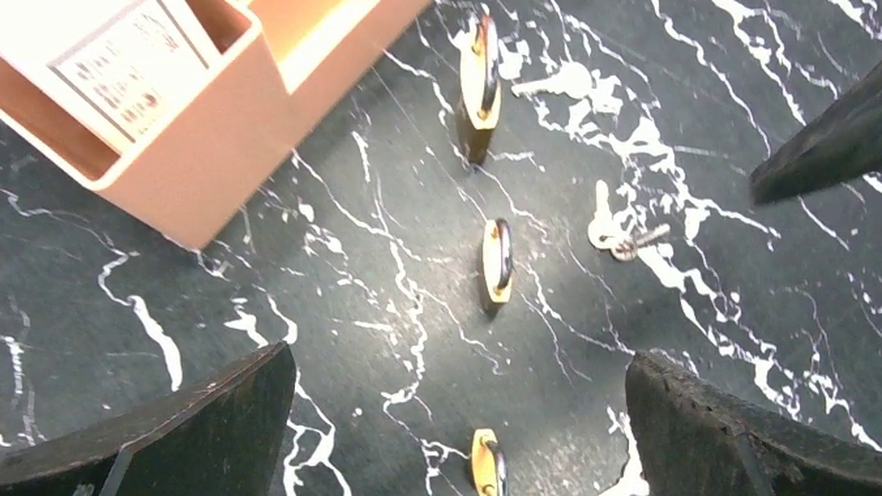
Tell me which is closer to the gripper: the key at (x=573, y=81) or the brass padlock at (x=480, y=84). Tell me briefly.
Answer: My pick is the brass padlock.
